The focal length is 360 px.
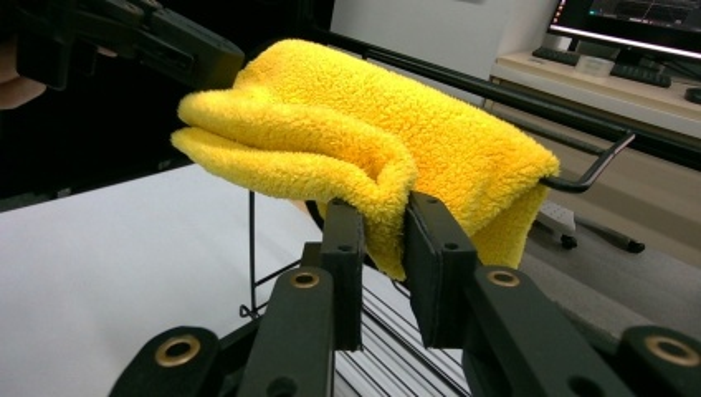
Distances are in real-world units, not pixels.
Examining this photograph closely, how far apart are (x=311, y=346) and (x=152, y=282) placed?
16.08 inches

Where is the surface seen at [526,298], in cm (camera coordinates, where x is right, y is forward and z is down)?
(3.0, 6.1, 1.7)

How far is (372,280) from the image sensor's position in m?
0.440

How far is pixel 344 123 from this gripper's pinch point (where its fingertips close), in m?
0.038

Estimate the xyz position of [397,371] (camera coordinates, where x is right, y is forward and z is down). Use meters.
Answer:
(0.046, 0.343, 0.166)

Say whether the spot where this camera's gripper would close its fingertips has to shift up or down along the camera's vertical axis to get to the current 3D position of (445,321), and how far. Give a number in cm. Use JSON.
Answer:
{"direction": "down", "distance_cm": 2.0}

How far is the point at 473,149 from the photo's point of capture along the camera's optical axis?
12.0 cm

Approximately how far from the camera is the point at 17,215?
44.8 cm

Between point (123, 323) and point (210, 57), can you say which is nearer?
point (210, 57)

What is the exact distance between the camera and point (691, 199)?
102.7 centimetres

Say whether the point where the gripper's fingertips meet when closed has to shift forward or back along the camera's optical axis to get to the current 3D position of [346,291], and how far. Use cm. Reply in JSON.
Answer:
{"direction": "back", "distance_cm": 3.9}

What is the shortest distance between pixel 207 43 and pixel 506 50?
4.453 ft

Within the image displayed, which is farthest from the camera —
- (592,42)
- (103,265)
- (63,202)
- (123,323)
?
(592,42)

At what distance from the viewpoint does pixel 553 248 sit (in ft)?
5.261

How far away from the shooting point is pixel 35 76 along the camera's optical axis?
159 mm

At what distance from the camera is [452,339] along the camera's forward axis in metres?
0.078

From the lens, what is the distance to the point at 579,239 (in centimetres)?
169.5

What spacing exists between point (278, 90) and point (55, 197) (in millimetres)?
1671

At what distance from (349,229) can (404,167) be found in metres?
0.030

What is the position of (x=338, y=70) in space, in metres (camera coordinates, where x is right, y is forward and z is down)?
(-0.005, 0.152, -0.054)

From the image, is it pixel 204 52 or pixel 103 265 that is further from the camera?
pixel 103 265

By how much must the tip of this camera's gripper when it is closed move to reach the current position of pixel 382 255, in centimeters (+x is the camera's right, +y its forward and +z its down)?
(0.1, -0.8, 1.0)

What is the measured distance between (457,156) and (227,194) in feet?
1.591

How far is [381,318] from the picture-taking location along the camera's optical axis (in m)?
0.393

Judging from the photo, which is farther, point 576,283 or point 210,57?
point 576,283

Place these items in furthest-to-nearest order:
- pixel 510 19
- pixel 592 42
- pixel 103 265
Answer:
pixel 592 42, pixel 510 19, pixel 103 265

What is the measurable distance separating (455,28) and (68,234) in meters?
1.306
